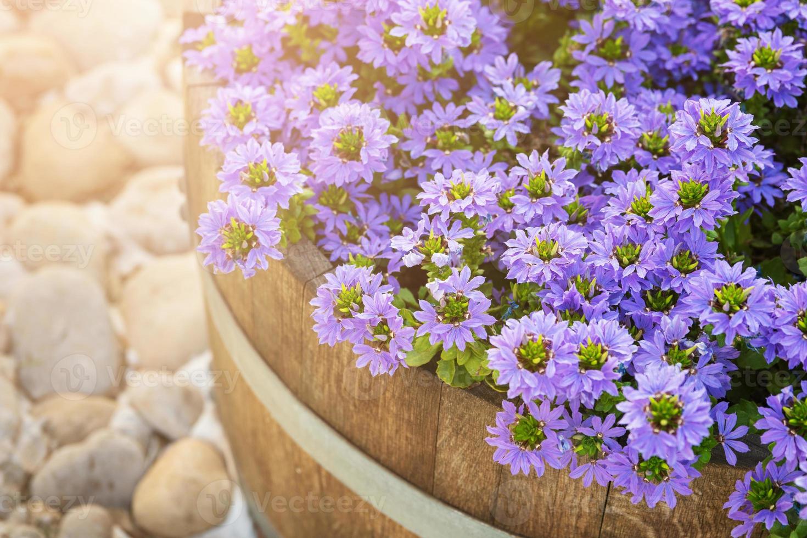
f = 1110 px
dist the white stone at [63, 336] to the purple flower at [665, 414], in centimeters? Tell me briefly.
About 50.1 centimetres, straight-line.
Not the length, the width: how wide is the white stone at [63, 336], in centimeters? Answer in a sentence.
That'd be about 10.1 centimetres.
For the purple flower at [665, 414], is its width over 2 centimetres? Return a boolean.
True
